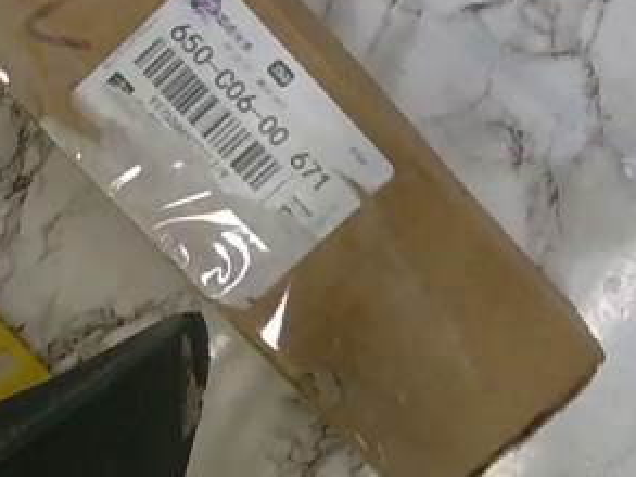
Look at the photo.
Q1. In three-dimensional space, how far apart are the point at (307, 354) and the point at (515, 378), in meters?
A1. about 0.060 m

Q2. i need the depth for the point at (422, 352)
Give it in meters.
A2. about 0.244 m

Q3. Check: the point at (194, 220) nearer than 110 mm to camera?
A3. no

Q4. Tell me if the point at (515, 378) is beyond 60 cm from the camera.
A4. no

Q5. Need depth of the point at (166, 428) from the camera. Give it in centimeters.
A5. about 13.5 cm

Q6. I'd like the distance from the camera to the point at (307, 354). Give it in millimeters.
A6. about 249 mm

